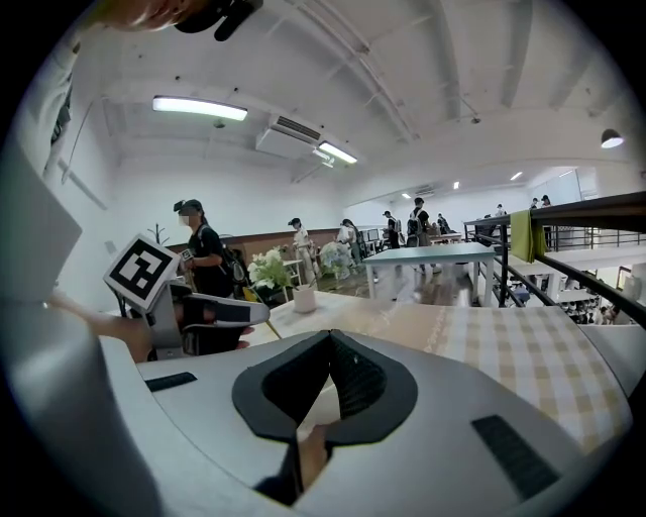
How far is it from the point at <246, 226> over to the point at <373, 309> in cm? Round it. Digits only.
302

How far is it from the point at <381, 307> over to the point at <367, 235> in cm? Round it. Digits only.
494

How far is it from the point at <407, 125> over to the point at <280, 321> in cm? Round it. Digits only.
403

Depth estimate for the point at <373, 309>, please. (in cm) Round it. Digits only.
49

